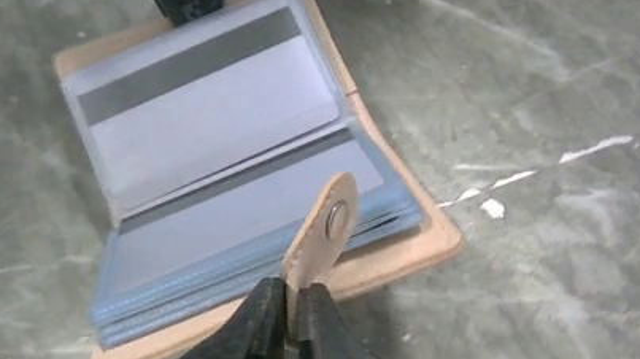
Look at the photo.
The sideways correction needed to align the end effector with the card holder near 418,247 is 31 mm right.
Right now, the tan snap strap near 327,231 is 16 mm from the gripper tips.
To center on the greyish credit card near 207,104, the arm must translate left.
For the fingertips to be even with the card holder near 418,247, the arm must advance 23 mm.
